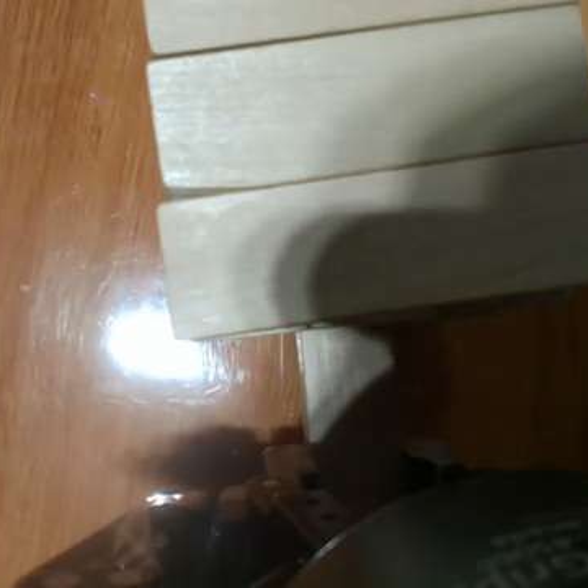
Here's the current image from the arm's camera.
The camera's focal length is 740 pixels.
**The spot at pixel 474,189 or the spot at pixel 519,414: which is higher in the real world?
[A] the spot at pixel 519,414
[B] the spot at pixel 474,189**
[B] the spot at pixel 474,189

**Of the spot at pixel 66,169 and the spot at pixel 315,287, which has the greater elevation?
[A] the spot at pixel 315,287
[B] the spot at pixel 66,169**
[A] the spot at pixel 315,287

